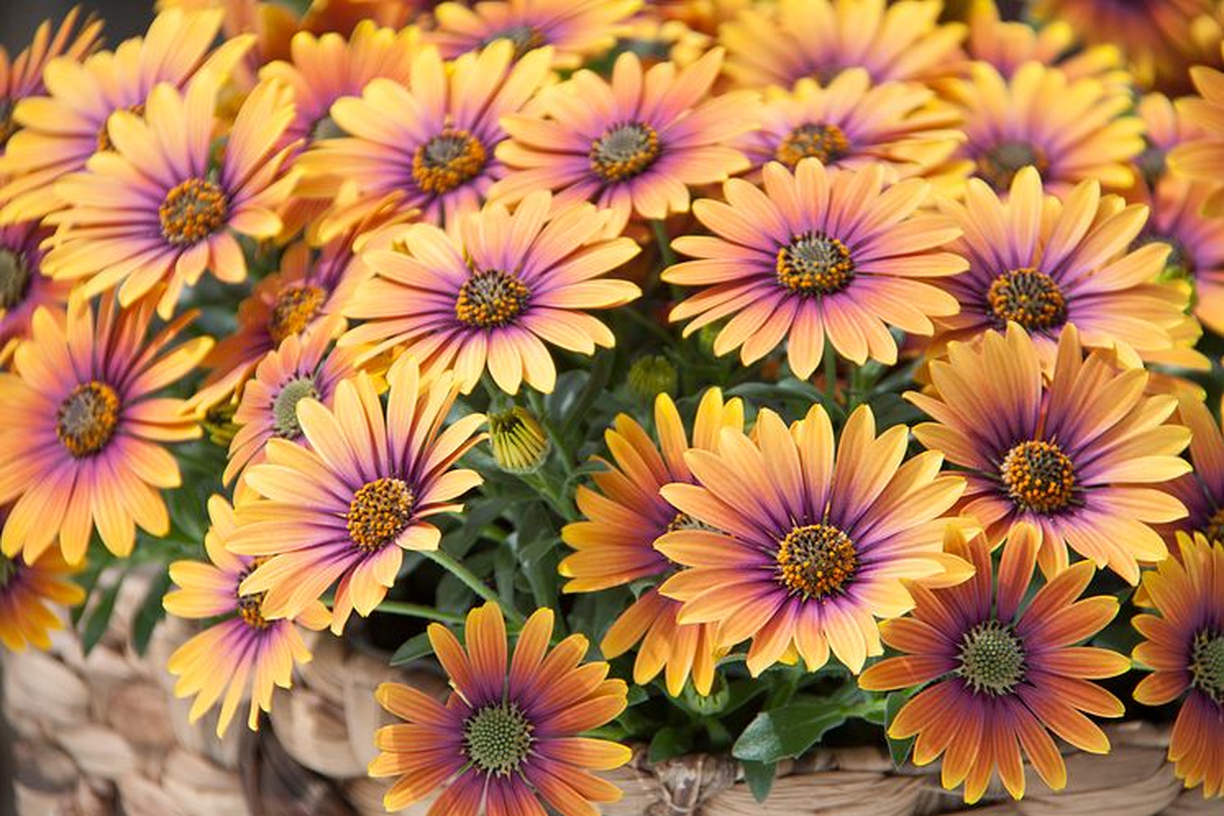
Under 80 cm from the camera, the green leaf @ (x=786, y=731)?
Yes

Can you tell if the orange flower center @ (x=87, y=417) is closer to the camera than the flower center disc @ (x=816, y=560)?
No

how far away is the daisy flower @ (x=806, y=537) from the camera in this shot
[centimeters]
40.4 cm from the camera.

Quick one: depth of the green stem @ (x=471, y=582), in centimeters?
I'd say 41.9 cm.

